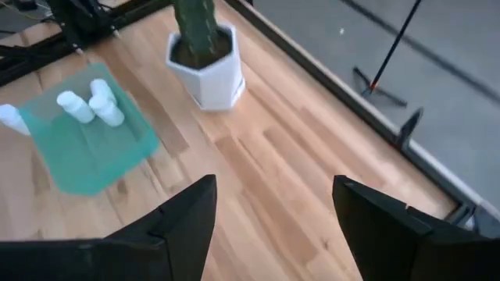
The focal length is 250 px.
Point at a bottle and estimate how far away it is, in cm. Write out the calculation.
Location: (75, 106)
Opposite edges: (69, 113), (82, 99)
Apparent size = √((82 − 69)² + (113 − 99)²) = 19 px
Real size ≈ 3.8 cm
Distance = focal length × real size / apparent size = 250 × 3.8 / 19 = 50.0 cm
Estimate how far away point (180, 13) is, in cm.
38.1
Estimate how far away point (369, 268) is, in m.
0.08
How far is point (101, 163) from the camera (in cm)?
52.2
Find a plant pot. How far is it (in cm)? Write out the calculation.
Location: (214, 83)
Opposite edges: (176, 75), (240, 64)
Apparent size = √((240 − 176)² + (75 − 64)²) = 65 px
Real size ≈ 12.2 cm
Distance = focal length × real size / apparent size = 250 × 12.2 / 65 = 46.9 cm
